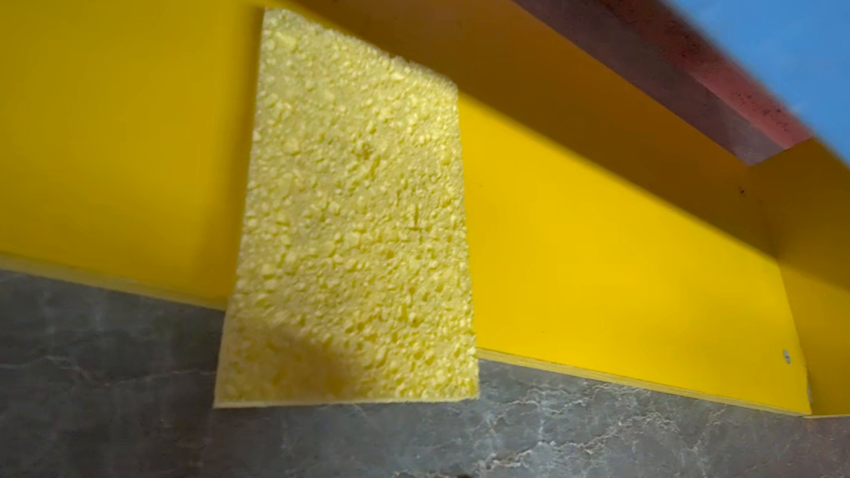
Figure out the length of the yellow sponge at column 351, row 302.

I'd say 12 centimetres.

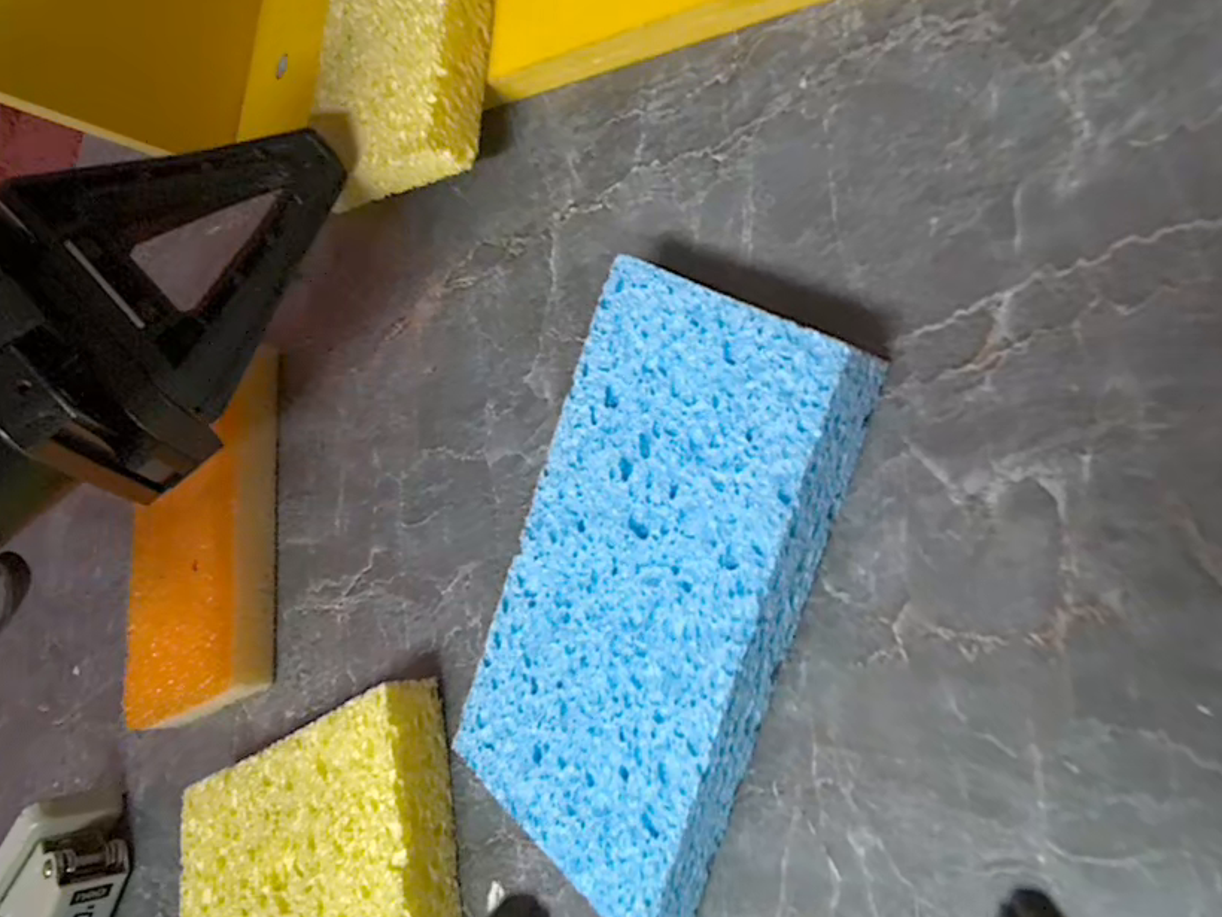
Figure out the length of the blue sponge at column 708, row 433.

I'd say 12 centimetres.

